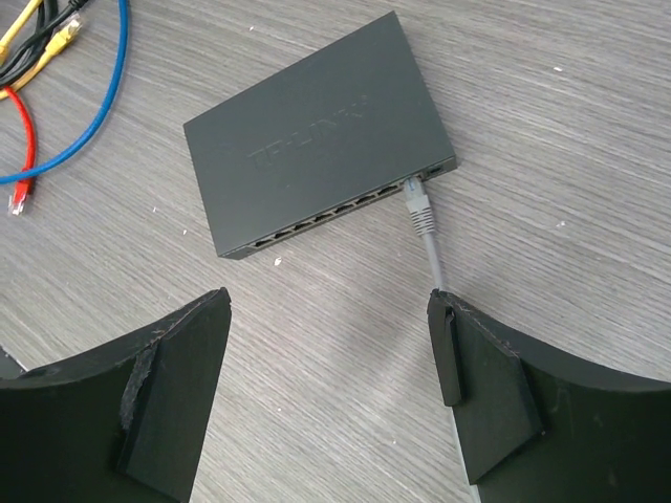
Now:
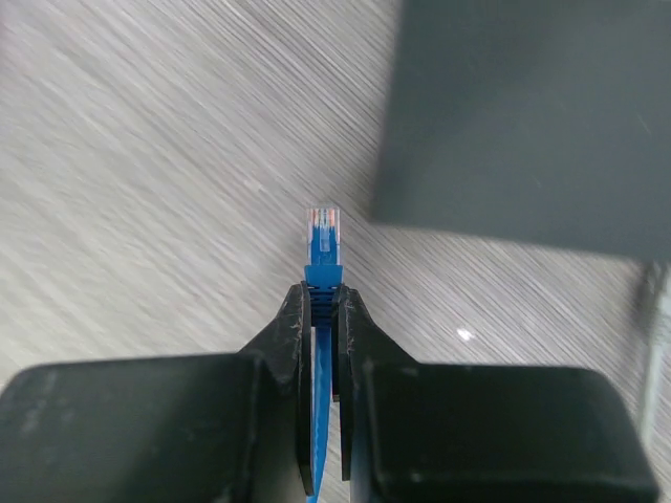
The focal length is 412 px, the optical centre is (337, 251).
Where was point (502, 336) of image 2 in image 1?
[301, 258]
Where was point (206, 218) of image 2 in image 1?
[135, 234]
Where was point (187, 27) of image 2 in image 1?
[116, 141]
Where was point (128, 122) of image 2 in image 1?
[97, 196]
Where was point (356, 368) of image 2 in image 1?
on the gripper
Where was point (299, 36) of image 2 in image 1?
[164, 125]
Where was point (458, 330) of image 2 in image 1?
[274, 261]
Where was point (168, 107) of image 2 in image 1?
[112, 183]
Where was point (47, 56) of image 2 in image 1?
[63, 177]
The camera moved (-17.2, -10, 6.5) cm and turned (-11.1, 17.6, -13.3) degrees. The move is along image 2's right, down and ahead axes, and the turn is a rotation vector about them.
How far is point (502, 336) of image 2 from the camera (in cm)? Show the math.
In image 1: (301, 258)
Lens distortion: small
With the camera's turn undone = (301, 258) rotated by (11.1, -17.6, 13.3) degrees = (174, 150)
Parallax in x = 174 - 502 = -328 px
Pixels from centre = 174 - 337 = -163 px
Depth = (focal length × move right - pixels from centre × move ahead) / parallax = (412 × (-17.2) - (-163) × 6.5) / (-328) = (-7086.4 - (-1059.5)) / (-328) = -6026.9 / (-328) = 18.4 cm
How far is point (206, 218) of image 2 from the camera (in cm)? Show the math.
In image 1: (135, 234)
Lens distortion: small
With the camera's turn undone = (135, 234) rotated by (11.1, -17.6, 13.3) degrees = (-47, 60)
Parallax in x = -47 - 206 = -253 px
Pixels from centre = -47 - 337 = -384 px
Depth = (focal length × move right - pixels from centre × move ahead) / parallax = (412 × (-17.2) - (-384) × 6.5) / (-253) = (-7086.4 - (-2496)) / (-253) = -4590.4 / (-253) = 18.1 cm
